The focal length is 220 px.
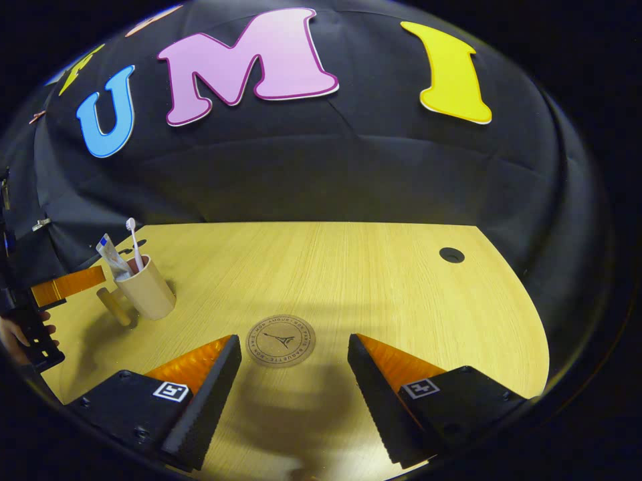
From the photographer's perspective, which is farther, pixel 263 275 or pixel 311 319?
pixel 263 275

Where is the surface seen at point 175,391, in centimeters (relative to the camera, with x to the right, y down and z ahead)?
(-5.8, 7.4, 5.3)

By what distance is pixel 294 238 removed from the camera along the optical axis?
0.480m

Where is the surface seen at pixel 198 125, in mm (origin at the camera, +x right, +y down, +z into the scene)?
(-244, -281, 338)

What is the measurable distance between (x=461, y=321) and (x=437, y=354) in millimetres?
70

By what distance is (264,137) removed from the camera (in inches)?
14.61

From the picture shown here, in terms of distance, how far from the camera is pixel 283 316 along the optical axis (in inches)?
10.92

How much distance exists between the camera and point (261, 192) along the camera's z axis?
47.9 cm

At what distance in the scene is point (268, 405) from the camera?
157 millimetres

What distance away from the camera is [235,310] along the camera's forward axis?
0.943ft

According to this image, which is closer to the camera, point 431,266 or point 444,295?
point 444,295

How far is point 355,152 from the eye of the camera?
386mm

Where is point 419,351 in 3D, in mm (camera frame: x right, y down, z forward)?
(126, 147, 208)

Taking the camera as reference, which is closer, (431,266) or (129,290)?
(129,290)

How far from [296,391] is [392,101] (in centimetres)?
51.0

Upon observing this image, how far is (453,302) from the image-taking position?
0.879ft

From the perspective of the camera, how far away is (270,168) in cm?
42.7

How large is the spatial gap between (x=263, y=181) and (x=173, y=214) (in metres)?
0.359

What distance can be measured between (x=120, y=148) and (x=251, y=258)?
0.532 metres

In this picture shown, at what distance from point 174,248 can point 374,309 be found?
50.5cm

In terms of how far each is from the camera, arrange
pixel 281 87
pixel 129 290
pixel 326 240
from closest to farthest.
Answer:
pixel 129 290 < pixel 281 87 < pixel 326 240

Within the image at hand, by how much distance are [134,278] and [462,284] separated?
20.22 inches

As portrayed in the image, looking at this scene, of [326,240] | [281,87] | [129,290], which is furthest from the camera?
[326,240]
